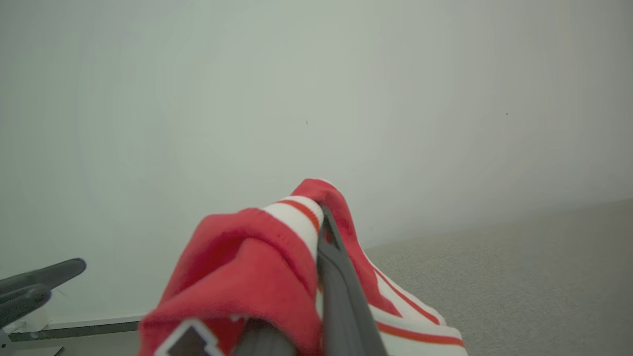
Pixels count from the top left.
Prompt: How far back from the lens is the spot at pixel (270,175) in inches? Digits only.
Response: 26.5

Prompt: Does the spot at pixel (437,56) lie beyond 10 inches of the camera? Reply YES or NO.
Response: YES

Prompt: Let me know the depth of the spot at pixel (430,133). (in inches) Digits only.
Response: 25.9

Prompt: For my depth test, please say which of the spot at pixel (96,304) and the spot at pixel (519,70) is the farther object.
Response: spot at pixel (96,304)

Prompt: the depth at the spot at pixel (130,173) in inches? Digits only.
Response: 25.6

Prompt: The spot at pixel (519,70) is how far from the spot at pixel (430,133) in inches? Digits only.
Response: 10.9

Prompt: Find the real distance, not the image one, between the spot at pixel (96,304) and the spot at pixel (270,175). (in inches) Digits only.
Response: 29.6

